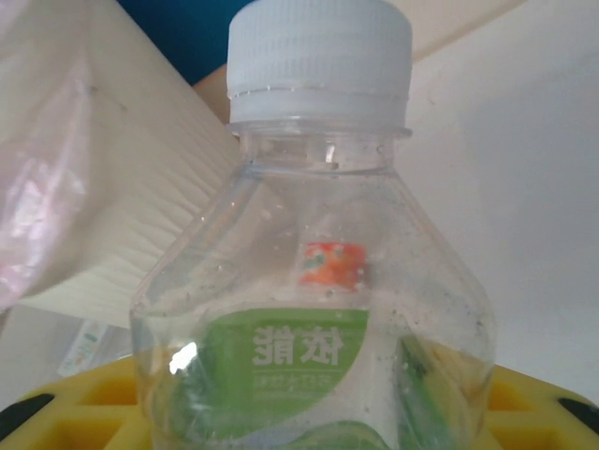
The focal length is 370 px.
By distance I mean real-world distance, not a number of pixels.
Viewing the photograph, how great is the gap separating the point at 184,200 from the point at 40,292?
0.114m

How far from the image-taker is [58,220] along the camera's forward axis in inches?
8.10

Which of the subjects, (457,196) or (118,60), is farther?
(457,196)

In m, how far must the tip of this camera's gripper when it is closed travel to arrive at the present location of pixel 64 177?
0.183

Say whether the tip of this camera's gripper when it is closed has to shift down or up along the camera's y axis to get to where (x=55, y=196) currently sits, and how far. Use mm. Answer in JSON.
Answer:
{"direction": "up", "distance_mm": 50}

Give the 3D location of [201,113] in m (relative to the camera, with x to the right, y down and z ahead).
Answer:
(-0.079, -0.091, 0.301)

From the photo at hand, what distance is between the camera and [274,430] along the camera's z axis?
42mm

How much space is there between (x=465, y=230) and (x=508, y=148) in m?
0.088

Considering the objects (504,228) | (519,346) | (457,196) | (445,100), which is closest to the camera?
(519,346)

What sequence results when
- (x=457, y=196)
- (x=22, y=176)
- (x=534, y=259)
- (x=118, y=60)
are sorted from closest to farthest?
(x=22, y=176) → (x=118, y=60) → (x=534, y=259) → (x=457, y=196)

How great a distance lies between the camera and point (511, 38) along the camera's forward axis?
389 mm

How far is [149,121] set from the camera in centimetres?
24.8

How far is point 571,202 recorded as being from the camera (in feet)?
0.930

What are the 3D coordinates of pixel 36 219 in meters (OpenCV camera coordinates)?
(-0.148, -0.003, 0.206)

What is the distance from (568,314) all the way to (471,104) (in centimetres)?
22.4

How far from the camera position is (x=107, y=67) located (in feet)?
0.723

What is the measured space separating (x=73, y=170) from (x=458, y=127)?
34.0 cm

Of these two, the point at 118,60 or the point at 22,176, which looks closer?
the point at 22,176

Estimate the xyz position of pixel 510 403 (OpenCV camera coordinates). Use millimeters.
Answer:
(40, 33, 68)

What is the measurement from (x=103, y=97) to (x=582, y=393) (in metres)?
0.345

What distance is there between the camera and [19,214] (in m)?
0.203

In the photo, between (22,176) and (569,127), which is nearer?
(22,176)

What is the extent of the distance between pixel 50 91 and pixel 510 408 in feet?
0.782

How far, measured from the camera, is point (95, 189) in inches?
8.73

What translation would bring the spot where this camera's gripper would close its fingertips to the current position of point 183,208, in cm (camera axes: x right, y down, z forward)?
(-8.8, -4.6, 18.6)

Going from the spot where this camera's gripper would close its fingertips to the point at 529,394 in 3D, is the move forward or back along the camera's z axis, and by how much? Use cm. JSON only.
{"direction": "back", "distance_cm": 2.9}

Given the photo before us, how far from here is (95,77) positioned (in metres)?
0.213
